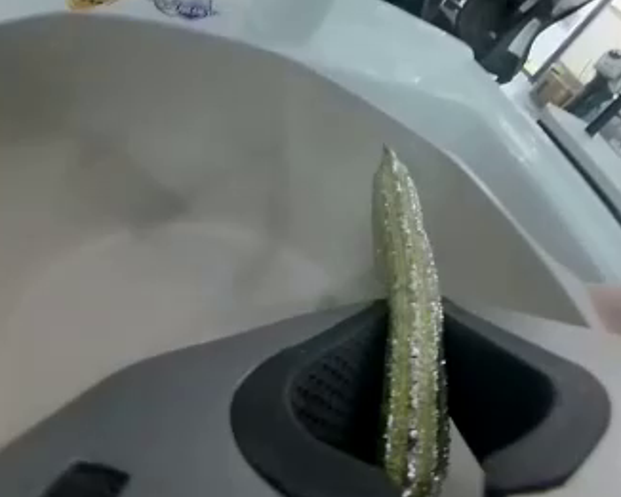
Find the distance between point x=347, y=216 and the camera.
180 millimetres
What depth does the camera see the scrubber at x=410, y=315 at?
90 millimetres
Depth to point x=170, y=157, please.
161 millimetres
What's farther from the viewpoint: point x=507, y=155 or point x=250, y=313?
point x=507, y=155
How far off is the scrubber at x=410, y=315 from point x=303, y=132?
123 millimetres
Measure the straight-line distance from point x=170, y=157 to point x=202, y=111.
31 millimetres
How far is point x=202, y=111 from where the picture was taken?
152 millimetres
